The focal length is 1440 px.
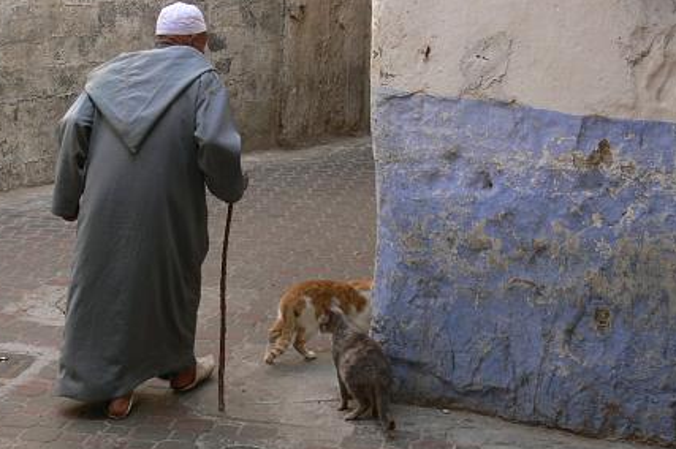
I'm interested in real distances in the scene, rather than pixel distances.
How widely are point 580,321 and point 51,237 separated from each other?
398 centimetres

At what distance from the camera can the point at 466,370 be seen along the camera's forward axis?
5604mm

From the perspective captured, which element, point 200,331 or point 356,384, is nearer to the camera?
point 356,384

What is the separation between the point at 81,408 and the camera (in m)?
5.70

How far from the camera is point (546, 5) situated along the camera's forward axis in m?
5.24

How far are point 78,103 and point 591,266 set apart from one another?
2.09 metres

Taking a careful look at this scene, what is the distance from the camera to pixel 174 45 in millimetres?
5768

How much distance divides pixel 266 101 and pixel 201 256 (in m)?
5.87

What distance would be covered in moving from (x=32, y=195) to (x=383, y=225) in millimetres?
4445

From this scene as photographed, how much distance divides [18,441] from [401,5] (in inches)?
86.0

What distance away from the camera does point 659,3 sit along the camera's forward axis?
201 inches

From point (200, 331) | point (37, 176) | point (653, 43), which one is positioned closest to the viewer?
point (653, 43)

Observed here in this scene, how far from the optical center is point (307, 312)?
6.15 metres

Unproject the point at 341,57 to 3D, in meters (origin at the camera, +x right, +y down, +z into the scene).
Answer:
(0.03, -1.42, 12.23)

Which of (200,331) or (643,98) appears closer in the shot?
(643,98)

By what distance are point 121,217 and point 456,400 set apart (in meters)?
1.49

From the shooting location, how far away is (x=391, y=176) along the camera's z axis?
557 centimetres

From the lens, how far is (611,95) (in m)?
5.18

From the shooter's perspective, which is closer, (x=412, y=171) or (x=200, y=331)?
(x=412, y=171)

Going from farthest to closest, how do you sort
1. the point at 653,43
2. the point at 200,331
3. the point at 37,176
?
the point at 37,176 > the point at 200,331 > the point at 653,43

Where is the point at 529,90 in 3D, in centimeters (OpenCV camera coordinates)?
(70, -49, 530)

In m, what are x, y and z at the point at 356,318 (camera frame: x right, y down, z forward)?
(0.08, 0.40, 6.19)

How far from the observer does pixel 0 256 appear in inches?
311
